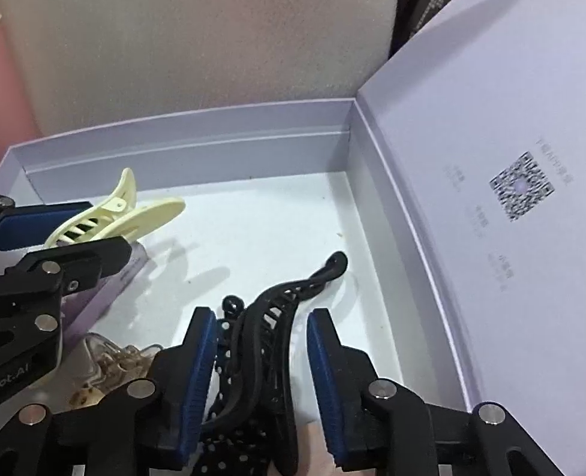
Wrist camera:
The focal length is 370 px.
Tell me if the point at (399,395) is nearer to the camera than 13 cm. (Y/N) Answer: Y
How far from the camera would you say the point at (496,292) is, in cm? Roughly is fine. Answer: approximately 10 cm
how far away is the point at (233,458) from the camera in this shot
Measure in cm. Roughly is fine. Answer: approximately 12 cm
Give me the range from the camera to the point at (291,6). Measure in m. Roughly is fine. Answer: approximately 0.16 m
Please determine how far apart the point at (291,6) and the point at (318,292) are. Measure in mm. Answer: approximately 144 mm
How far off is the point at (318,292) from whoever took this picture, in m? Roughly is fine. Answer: approximately 0.18 m
